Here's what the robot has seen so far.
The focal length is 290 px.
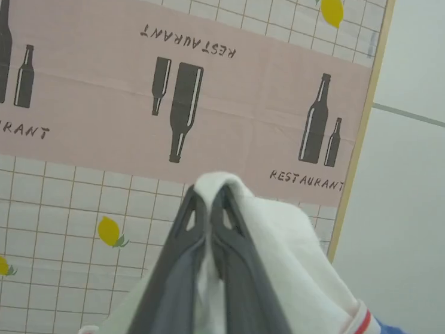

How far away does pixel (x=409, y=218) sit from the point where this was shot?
92.4 centimetres
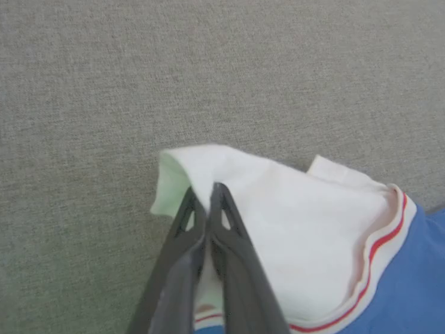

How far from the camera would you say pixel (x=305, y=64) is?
18.5 centimetres
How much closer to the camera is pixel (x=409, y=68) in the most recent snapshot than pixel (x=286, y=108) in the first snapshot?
36.5 centimetres
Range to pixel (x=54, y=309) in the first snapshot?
50.4 centimetres
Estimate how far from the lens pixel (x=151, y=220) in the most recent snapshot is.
12.8 centimetres
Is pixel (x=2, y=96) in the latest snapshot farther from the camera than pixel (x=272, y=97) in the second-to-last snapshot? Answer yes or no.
no
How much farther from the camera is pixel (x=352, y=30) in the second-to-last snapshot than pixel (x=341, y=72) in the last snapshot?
41.1 centimetres
